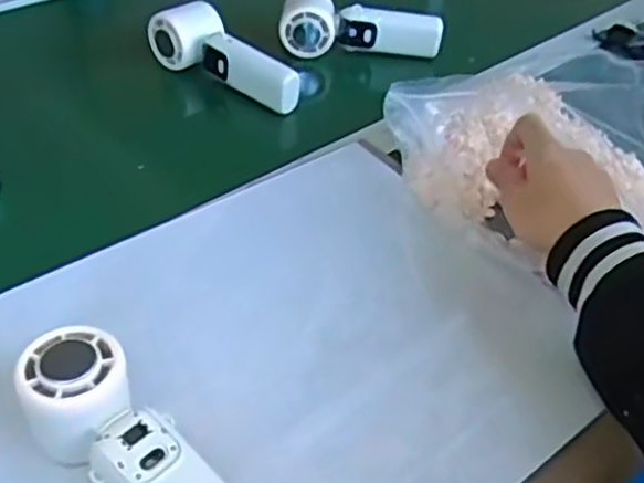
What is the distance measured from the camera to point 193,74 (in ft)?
2.442

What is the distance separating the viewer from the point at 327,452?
0.437 m

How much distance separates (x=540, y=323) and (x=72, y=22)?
0.719m

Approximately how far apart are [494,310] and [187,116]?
0.401m

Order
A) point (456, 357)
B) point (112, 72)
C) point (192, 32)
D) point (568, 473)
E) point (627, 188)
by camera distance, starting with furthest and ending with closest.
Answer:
point (112, 72), point (192, 32), point (627, 188), point (456, 357), point (568, 473)

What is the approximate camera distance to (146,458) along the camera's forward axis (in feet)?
1.255

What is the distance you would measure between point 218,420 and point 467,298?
190 millimetres

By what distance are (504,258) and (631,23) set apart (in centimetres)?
47.6

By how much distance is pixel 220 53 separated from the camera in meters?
0.709

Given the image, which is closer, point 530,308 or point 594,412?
point 594,412

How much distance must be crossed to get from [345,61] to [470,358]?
0.428m

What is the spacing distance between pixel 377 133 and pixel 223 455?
1.101 feet

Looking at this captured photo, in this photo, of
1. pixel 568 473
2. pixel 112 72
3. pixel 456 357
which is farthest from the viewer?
pixel 112 72

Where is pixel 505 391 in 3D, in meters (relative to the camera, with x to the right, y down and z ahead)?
(0.112, 0.092, 0.464)

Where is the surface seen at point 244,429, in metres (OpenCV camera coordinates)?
(-0.045, 0.109, 0.443)

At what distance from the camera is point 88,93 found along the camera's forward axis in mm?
1000

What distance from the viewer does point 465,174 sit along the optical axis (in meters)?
0.625

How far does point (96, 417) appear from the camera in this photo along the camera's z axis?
0.394 m

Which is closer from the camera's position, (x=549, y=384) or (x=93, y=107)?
(x=549, y=384)

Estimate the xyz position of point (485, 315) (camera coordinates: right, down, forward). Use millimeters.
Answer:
(110, 50, 510)

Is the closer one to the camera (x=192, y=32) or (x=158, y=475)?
(x=158, y=475)

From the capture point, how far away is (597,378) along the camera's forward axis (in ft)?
1.503

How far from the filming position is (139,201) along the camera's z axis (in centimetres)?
105.9
